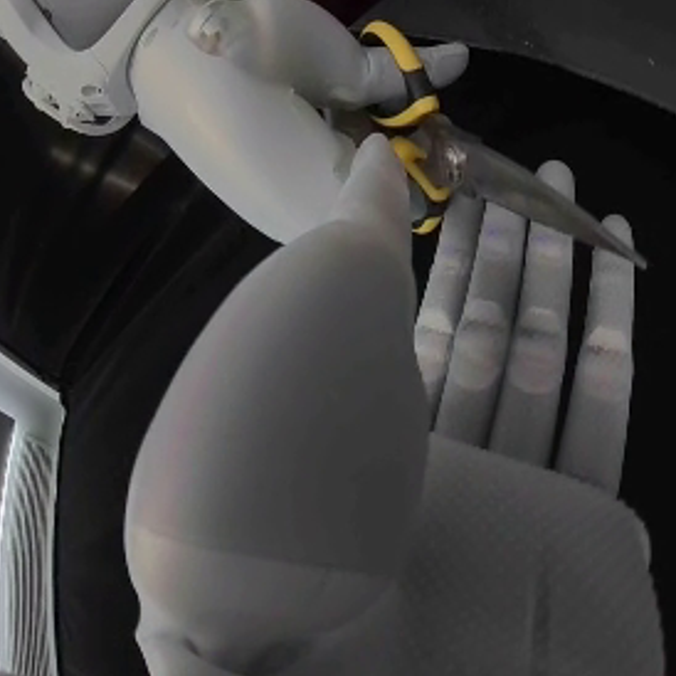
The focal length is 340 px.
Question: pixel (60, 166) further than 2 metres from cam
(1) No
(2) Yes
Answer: 1

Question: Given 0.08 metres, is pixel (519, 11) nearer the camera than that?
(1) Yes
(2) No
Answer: 2

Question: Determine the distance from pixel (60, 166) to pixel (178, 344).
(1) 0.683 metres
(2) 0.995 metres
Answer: 1

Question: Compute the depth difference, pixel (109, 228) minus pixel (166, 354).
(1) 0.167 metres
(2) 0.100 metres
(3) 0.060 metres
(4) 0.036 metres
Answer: 1

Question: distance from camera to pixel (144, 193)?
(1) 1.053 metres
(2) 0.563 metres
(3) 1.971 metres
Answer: 1

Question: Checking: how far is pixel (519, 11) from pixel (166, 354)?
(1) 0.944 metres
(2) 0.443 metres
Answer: 1

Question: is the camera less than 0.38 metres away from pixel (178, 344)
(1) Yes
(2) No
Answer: 2

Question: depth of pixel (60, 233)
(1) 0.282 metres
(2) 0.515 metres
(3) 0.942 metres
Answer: 3

